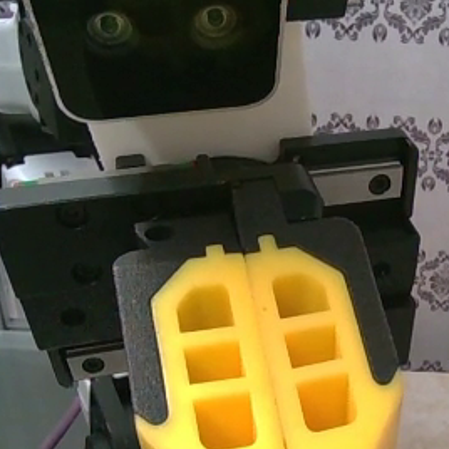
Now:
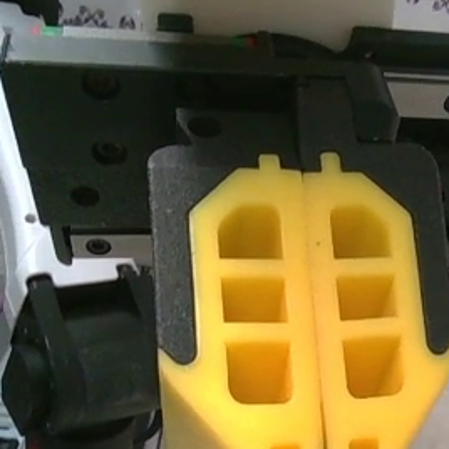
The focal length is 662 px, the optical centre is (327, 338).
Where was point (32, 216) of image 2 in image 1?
hidden
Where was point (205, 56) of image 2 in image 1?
moved
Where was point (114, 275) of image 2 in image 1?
hidden
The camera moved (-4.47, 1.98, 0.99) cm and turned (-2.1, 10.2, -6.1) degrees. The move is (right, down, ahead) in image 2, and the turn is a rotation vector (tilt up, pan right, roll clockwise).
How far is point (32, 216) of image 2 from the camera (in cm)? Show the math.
Same point in image 1: hidden, so can't triangulate
Depth by eye ~ 34.9 cm
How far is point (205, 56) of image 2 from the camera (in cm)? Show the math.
Same point in image 1: it moved, so can't triangulate
Depth by eye ~ 12.4 cm
